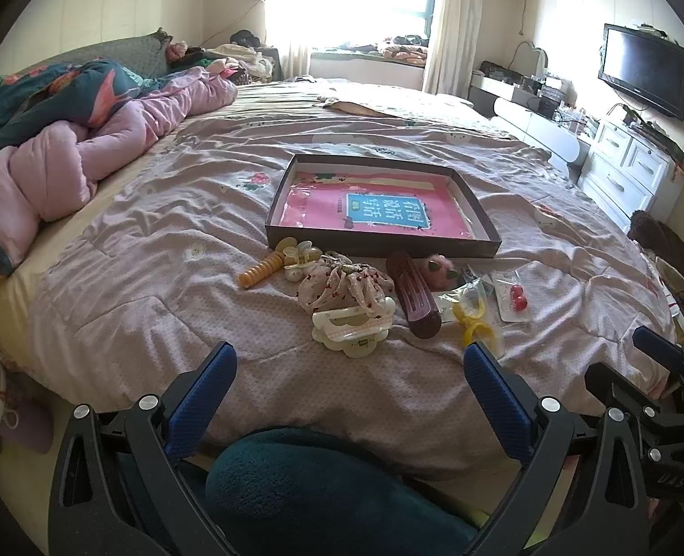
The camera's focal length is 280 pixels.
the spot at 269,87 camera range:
136.6 cm
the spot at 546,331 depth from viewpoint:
24.9 cm
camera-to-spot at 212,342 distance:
23.3 cm
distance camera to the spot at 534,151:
73.8 cm
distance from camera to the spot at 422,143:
63.4 cm
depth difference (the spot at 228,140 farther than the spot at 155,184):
16.3 cm
